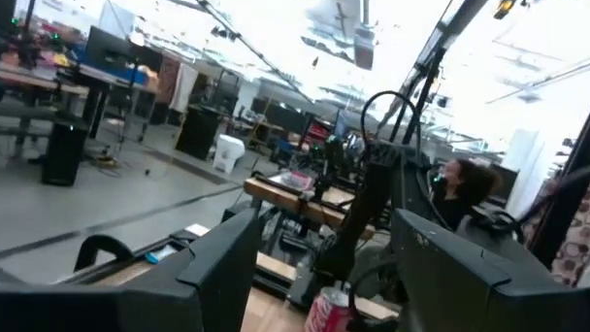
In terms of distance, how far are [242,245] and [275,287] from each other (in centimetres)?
67.5

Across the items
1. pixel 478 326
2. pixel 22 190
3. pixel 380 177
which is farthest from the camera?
pixel 22 190

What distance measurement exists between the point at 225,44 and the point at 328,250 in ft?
18.56

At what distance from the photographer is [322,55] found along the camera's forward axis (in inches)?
210.57

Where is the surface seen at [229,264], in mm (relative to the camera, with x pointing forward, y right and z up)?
(73, -15, -23)

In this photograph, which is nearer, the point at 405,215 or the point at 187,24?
the point at 405,215

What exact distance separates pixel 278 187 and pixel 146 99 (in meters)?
4.41

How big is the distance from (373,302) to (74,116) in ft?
11.89

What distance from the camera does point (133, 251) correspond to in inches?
25.18

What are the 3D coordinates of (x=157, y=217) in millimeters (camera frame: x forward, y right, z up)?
(2986, -1304, -494)

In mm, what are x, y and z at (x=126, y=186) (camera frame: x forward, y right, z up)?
(3492, -1867, -233)

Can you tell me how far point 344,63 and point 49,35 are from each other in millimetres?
4045

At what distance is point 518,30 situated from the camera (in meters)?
3.65

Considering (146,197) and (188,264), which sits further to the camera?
(146,197)

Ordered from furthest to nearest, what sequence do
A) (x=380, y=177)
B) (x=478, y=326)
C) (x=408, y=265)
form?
1. (x=380, y=177)
2. (x=408, y=265)
3. (x=478, y=326)

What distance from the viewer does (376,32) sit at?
14.961 feet

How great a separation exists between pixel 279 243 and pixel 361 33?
343.3 centimetres

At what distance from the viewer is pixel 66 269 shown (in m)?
1.88

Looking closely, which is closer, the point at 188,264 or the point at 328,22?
the point at 188,264

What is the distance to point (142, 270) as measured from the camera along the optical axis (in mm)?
623

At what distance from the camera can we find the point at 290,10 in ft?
16.73

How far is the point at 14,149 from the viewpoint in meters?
3.35

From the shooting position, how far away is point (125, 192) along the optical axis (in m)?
3.33
